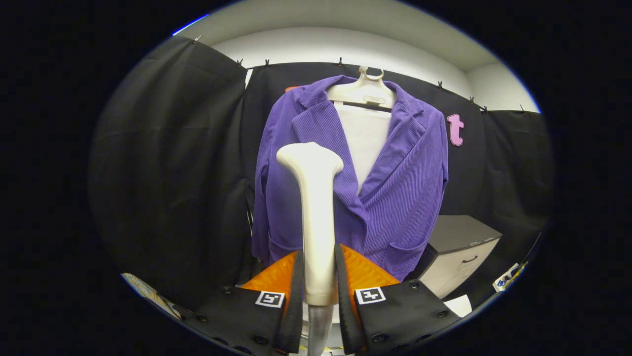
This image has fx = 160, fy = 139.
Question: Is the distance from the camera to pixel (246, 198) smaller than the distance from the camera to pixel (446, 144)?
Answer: no

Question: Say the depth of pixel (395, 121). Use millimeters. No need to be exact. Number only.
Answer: 282

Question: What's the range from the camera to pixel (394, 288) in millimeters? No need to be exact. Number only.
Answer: 63

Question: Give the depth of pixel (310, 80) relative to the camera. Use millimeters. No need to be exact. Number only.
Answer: 911

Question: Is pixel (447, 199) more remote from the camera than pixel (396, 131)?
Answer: yes

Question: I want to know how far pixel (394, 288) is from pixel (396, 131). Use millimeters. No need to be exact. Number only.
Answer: 303

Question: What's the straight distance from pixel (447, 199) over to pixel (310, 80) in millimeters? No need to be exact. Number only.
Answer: 1413

